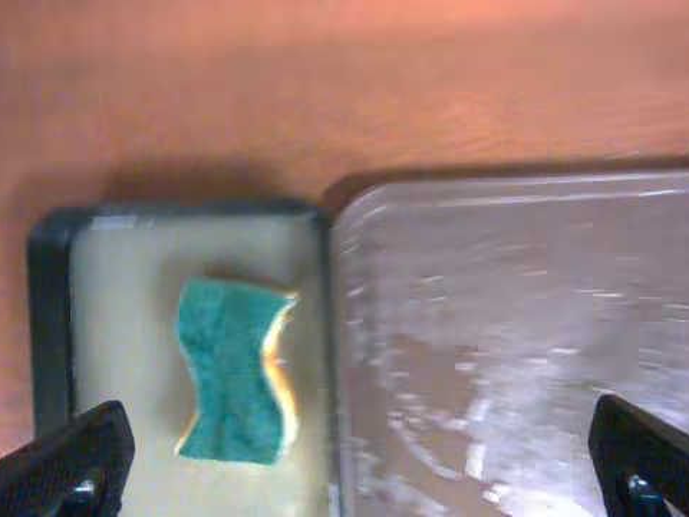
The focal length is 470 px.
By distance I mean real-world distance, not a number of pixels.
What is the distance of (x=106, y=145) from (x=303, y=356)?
0.206 metres

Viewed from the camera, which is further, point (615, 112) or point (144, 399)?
point (615, 112)

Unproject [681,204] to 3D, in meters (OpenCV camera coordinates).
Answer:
(0.260, -0.042, 0.346)

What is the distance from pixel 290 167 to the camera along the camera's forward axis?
0.342 m

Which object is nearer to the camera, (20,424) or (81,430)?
(81,430)

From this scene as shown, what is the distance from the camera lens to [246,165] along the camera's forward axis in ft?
1.118

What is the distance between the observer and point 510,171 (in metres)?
0.346

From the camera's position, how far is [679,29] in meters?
0.357

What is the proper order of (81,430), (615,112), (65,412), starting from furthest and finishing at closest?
(615,112) > (65,412) > (81,430)

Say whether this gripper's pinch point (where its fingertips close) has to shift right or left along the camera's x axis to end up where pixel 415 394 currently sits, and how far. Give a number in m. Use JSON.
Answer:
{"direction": "right", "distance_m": 0.048}

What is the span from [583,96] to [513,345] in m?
0.199

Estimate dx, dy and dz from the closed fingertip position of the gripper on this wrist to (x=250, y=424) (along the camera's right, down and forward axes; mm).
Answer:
(-62, 71, 202)

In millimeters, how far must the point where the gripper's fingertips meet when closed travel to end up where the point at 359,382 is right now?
244

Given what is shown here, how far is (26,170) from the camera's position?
336mm

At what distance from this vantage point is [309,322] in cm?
33.1

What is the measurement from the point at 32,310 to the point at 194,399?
0.378 feet

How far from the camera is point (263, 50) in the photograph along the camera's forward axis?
346 mm

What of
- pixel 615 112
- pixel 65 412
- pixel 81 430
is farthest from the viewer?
pixel 615 112

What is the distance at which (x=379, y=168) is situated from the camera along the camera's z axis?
34.3 centimetres

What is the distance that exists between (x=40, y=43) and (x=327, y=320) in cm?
28.7

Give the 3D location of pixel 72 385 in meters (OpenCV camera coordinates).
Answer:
(-0.182, 0.085, 0.319)

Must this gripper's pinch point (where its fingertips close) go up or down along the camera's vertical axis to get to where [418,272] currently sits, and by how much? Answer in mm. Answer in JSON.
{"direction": "up", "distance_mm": 24}

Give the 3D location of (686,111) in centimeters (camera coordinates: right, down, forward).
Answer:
(27.1, -11.6, 35.3)

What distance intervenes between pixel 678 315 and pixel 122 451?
1.273 ft

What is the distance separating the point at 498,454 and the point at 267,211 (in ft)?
0.790

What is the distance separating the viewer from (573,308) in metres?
0.340

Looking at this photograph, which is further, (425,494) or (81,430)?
(425,494)
